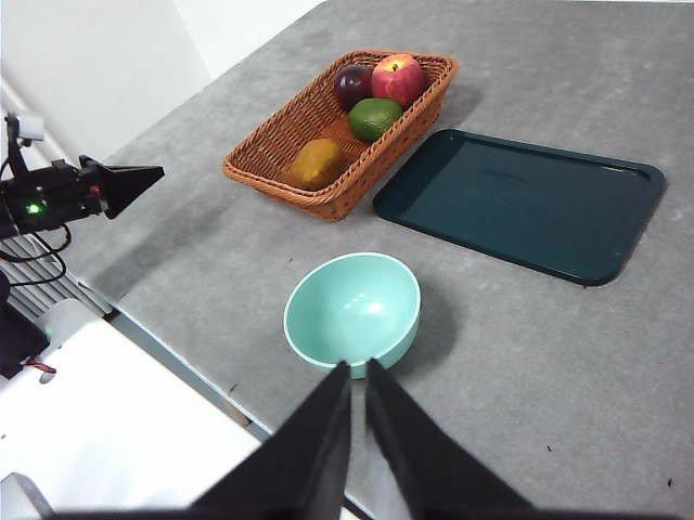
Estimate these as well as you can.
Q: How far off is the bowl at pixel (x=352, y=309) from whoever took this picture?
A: Seen from the camera, the bowl at pixel (x=352, y=309) lies at a depth of 46.2 centimeters.
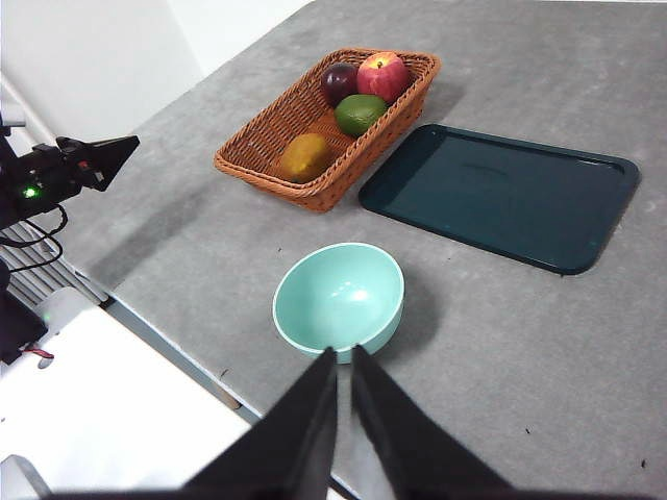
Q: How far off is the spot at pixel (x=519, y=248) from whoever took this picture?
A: Seen from the camera, the spot at pixel (x=519, y=248) lies at a depth of 45.6 centimeters.
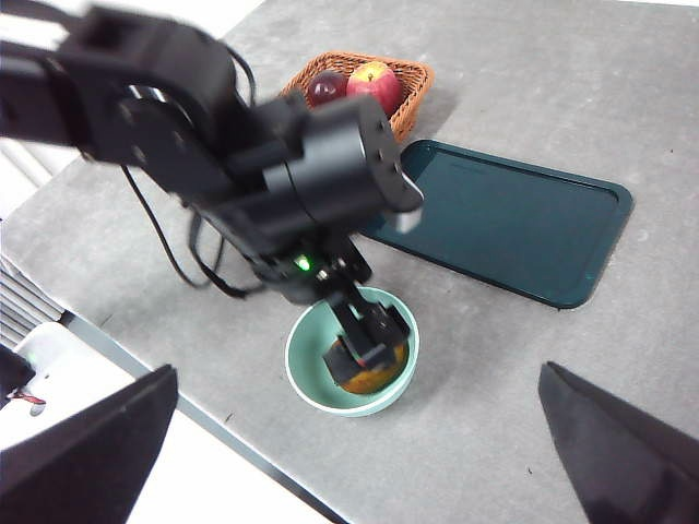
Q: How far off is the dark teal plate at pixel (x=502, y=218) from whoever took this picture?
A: Seen from the camera, the dark teal plate at pixel (x=502, y=218) lies at a depth of 53.5 centimeters.
